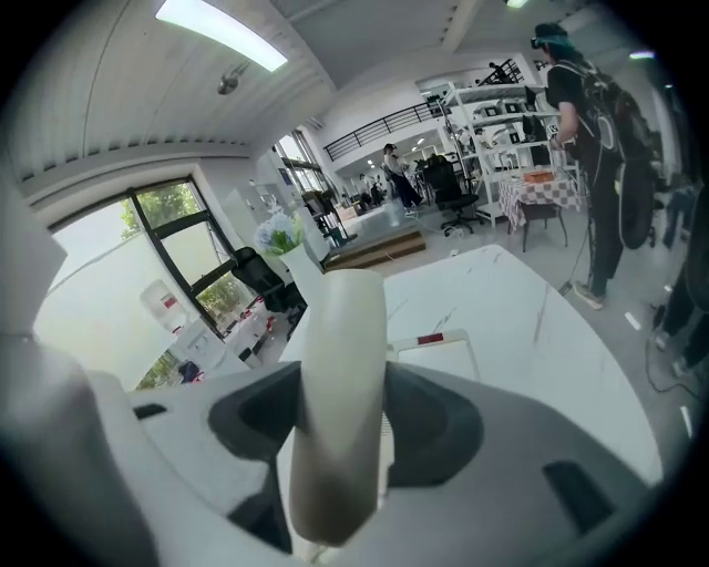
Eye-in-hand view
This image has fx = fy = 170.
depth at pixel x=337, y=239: 12 ft
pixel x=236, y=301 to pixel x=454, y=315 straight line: 9 ft
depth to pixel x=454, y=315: 1 ft
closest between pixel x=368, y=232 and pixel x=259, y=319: Pixel x=259, y=319
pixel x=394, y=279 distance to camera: 2 ft
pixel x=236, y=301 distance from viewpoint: 8 ft
